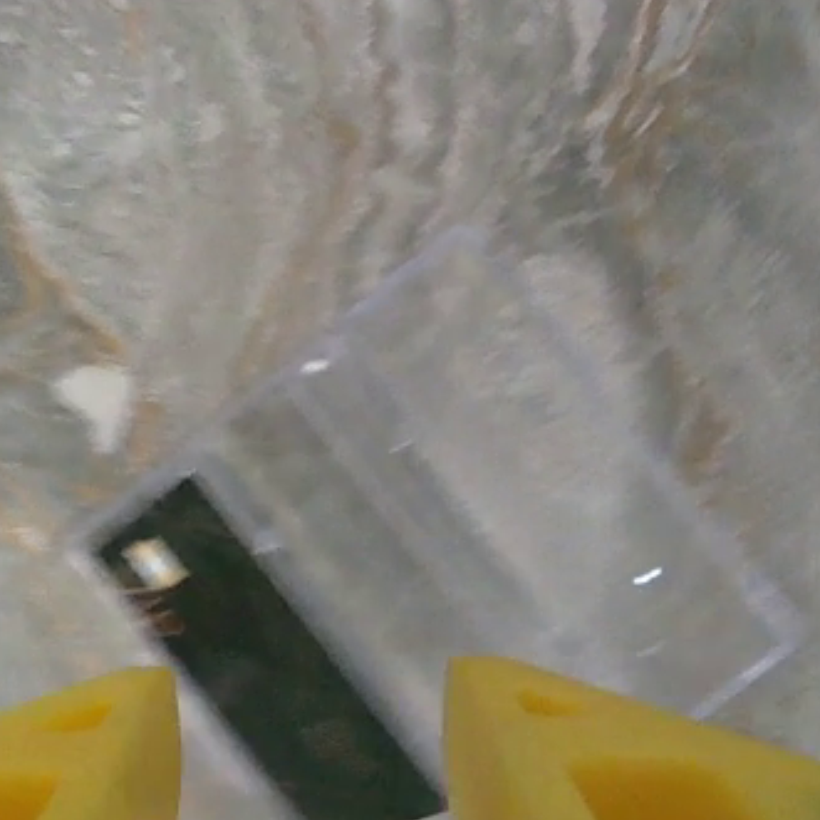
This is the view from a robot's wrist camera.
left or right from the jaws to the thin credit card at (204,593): left
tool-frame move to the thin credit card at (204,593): 2.1 cm left, 6.2 cm down, 9.1 cm forward
